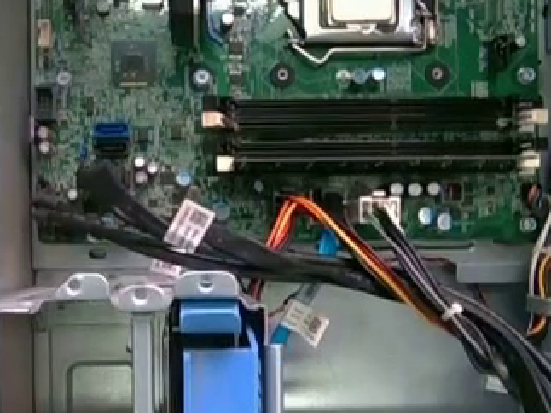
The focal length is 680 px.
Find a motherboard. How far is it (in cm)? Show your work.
Position in the image: (272, 23)
Edge pixels: (34, 44), (538, 44)
Apparent size = 538 - 34 = 504 px
True size ~ 24.2 cm
Depth = focal length * true size / apparent size = 680 * 24.2 / 504 = 32.7 cm
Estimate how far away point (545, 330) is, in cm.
29.6
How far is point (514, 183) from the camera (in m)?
0.325
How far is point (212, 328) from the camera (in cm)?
18.3
